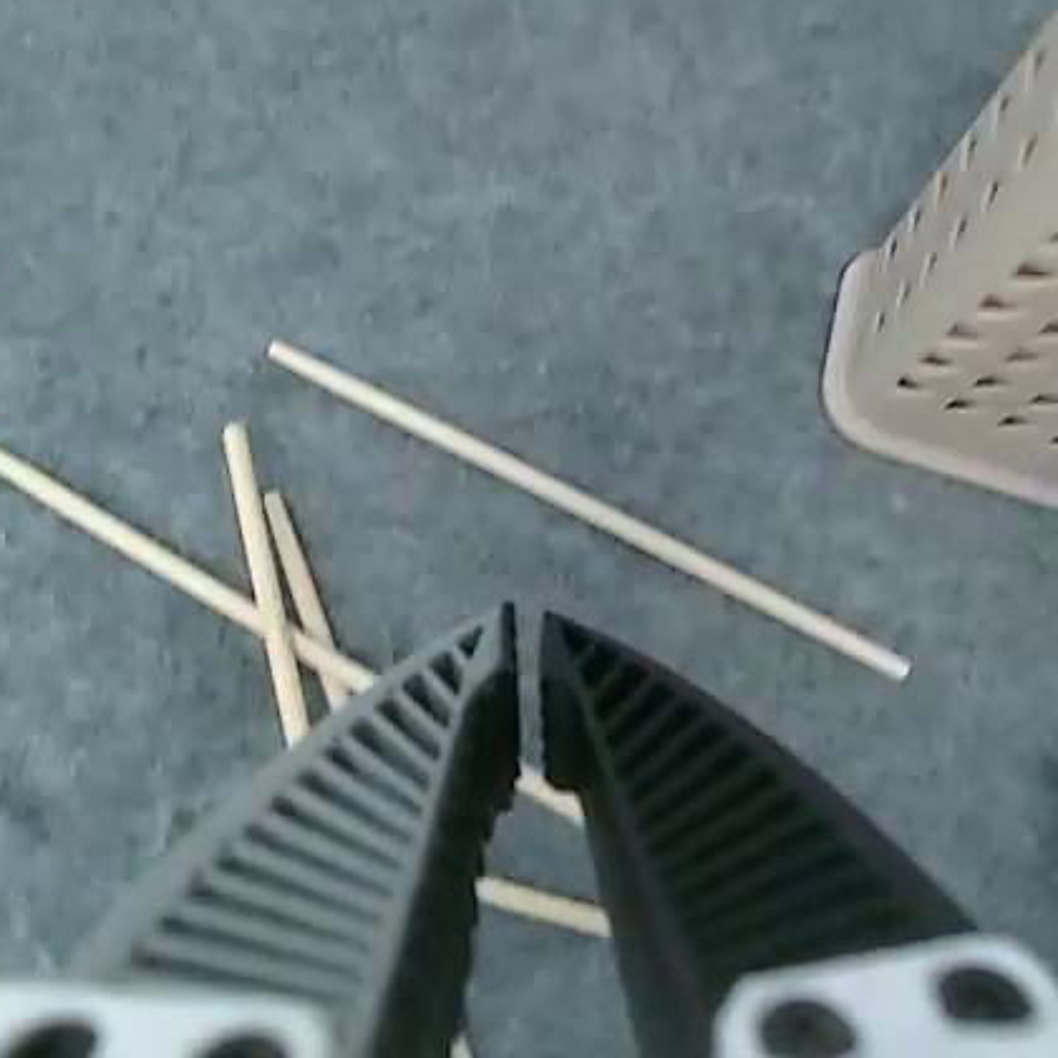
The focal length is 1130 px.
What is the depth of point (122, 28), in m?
0.348
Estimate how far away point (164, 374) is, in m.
0.306
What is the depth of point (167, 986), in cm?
7.7
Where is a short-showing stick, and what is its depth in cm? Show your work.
Position in the image: (641, 535)
Opposite edges: (270, 347), (907, 671)
Size in pixels = sqrt((907 - 270)^2 + (671 - 347)^2) = 715 px
Physical size: about 19.6 cm
Distance from the camera = focal length * physical size / size in pixels = 1130 * 19.6 / 715 = 31.0 cm
